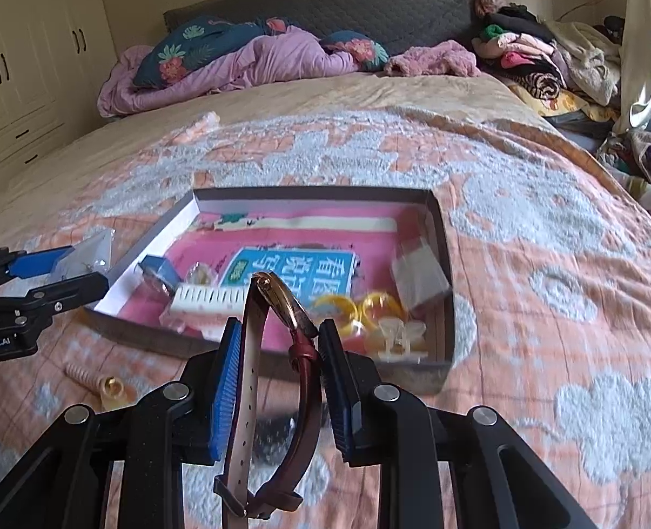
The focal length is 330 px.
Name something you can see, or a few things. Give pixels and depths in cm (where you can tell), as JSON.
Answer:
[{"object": "blue booklet", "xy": [283, 265]}, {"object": "watch", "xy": [278, 303], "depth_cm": 12.0}, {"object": "small clear bag", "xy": [418, 270]}, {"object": "clear hair clip", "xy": [397, 335]}]

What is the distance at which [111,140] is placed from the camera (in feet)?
3.226

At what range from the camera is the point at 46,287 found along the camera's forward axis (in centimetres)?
13.7

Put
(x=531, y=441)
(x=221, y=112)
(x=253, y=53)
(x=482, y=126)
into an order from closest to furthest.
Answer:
(x=531, y=441)
(x=482, y=126)
(x=221, y=112)
(x=253, y=53)

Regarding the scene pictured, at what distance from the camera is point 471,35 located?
57.31 inches

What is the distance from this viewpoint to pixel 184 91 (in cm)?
131.5

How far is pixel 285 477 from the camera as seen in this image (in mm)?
91

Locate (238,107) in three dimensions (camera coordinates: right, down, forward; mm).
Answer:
(-282, -528, 1002)

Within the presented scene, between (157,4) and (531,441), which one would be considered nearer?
(531,441)

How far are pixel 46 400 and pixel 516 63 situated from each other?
70.69 inches

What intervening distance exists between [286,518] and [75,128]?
2.789 metres

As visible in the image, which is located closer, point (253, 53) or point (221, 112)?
point (221, 112)

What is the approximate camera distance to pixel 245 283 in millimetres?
301

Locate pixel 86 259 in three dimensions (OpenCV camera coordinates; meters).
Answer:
(-0.163, -0.001, 0.186)

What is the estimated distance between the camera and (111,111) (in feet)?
4.345

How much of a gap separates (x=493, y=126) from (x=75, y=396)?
0.853 metres

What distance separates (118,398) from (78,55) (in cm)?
285.9

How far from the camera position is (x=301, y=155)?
557mm
